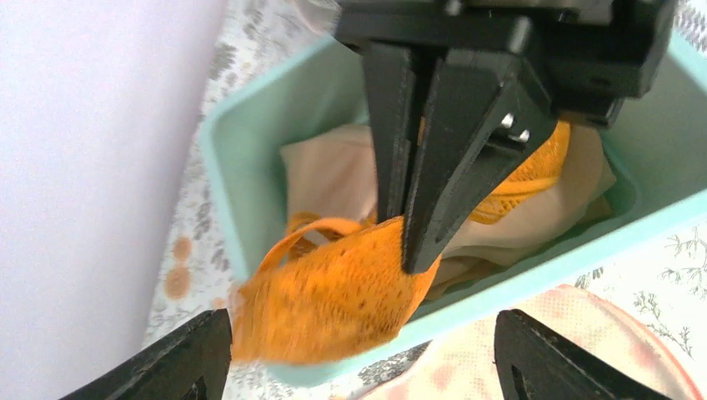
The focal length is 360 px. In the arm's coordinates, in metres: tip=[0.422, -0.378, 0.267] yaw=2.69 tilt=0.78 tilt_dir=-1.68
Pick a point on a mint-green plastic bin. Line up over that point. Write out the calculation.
Mint-green plastic bin: at (305, 99)
Going straight down, the gripper lands at: (397, 322)
Offset right in the picture ≈ -0.097 m
Offset up in the picture ≈ 0.174 m
Picture right, in the arm's axes = (cos(yaw), sin(yaw)) = (cos(2.69), sin(2.69)) = (-0.900, 0.436)
Picture up, in the arm's axes = (-sin(yaw), cos(yaw)) = (-0.436, -0.900)
Move = offset right × picture right + offset up × picture up = -0.097 × (-0.900, 0.436) + 0.174 × (-0.436, -0.900) = (0.011, -0.199) m
New position = tip + move = (0.422, -0.378) + (0.011, -0.199) = (0.433, -0.577) m
Distance to move = √(0.011² + (-0.199)²) = 0.199 m
Already lined up (within 0.02 m)? 0.199 ≥ 0.02, so no
